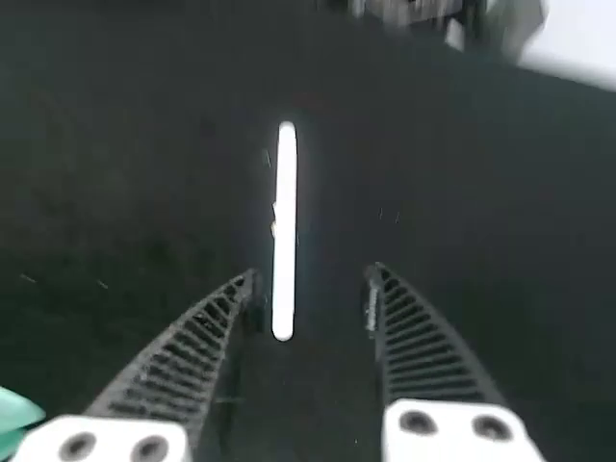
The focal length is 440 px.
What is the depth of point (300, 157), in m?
0.31
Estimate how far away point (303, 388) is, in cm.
24.6
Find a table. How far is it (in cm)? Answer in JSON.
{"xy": [500, 174], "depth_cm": 33.1}
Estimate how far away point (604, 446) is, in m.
0.26
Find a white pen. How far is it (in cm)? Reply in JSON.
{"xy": [285, 231], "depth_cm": 28.3}
